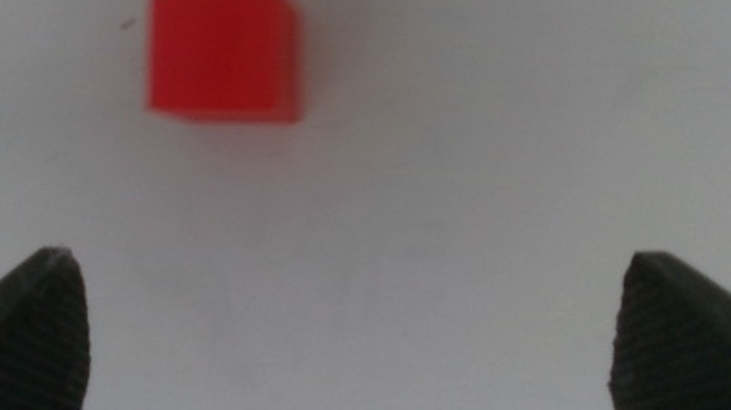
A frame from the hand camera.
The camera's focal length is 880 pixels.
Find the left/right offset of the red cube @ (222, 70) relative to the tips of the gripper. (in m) 0.035 m to the left.
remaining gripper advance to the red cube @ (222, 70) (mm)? 178 mm.
